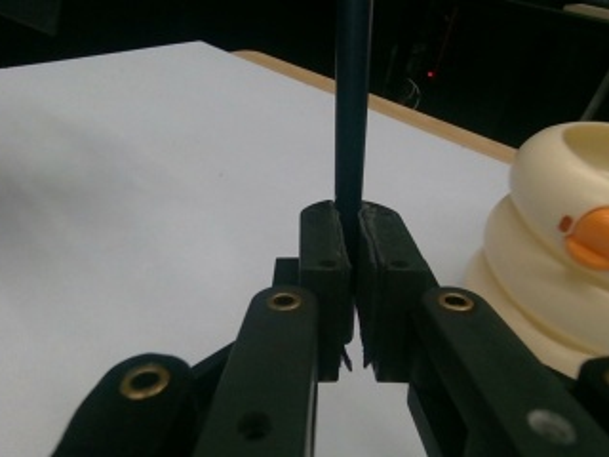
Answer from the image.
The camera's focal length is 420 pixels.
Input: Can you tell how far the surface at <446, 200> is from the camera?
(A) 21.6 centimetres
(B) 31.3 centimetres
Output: (B)
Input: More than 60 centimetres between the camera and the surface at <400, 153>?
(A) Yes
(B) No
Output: (B)
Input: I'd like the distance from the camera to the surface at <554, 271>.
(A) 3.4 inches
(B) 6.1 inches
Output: (B)
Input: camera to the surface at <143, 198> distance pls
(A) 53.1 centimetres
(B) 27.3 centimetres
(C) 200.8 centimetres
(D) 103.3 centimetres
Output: (B)
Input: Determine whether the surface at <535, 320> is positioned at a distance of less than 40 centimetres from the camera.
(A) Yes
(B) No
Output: (A)
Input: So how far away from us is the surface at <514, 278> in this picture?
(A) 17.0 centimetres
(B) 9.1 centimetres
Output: (A)
